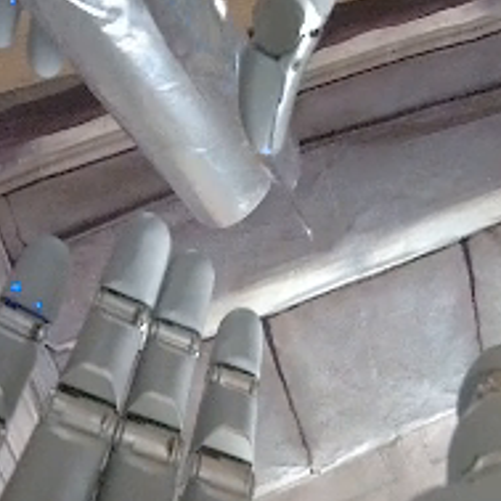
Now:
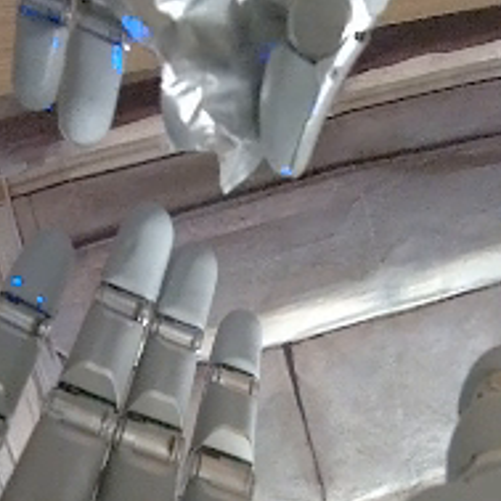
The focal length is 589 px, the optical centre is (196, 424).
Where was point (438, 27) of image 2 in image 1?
[382, 3]
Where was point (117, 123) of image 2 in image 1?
[84, 119]
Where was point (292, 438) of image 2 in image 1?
[276, 406]
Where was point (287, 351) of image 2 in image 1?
[265, 324]
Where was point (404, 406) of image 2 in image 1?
[378, 367]
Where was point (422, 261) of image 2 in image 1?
[385, 227]
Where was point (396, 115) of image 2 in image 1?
[349, 90]
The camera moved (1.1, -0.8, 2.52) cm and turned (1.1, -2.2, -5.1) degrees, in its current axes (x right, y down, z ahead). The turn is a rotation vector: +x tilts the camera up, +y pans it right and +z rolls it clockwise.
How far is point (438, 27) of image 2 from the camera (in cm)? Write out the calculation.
In image 1: (382, 3)
Lens distortion: small, but non-square pixels can throw off triangulation
Depth by eye ≈ 52.8 cm
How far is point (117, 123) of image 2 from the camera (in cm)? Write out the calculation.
In image 1: (84, 119)
Lens distortion: small, but non-square pixels can throw off triangulation
Depth by eye ≈ 49.3 cm
